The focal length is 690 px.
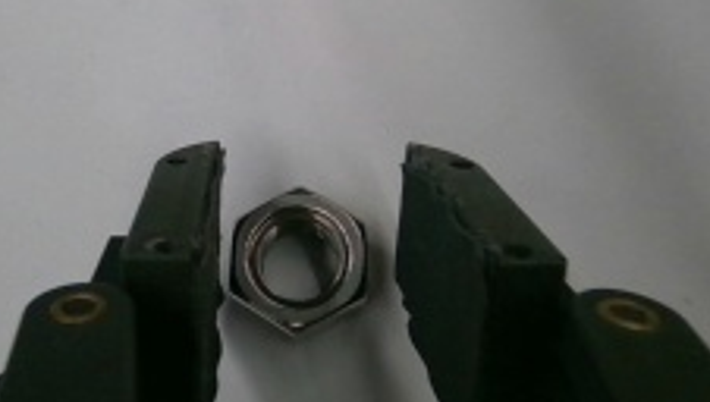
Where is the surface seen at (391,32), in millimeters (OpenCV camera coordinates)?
(7, -33, 133)

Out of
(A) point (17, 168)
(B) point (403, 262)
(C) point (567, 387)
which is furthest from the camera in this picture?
(A) point (17, 168)

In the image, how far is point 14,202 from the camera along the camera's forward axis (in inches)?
4.64

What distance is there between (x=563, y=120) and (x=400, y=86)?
3.0 cm

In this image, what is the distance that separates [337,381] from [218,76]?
0.059 metres

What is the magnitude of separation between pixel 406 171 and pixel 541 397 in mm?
32

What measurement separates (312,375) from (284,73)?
55mm

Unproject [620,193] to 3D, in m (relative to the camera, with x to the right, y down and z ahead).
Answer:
(0.045, -0.002, 0.128)

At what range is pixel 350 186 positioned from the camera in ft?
0.407

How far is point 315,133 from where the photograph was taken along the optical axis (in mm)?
126

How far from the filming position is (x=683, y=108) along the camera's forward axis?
0.437ft

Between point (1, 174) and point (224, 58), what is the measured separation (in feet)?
0.156

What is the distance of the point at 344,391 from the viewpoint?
11.4 cm

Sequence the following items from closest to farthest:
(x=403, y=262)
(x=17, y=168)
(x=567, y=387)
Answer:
(x=567, y=387) < (x=403, y=262) < (x=17, y=168)

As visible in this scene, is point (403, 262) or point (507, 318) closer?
point (507, 318)

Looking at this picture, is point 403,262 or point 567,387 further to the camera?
point 403,262

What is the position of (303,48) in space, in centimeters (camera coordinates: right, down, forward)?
(-1.0, -3.0, 13.1)

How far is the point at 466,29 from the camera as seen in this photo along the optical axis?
134 millimetres

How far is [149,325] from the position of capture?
2.73 inches

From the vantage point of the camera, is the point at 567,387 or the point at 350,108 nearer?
the point at 567,387

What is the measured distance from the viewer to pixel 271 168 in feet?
0.406

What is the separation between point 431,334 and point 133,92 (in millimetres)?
74

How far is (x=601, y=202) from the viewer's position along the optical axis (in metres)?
0.127
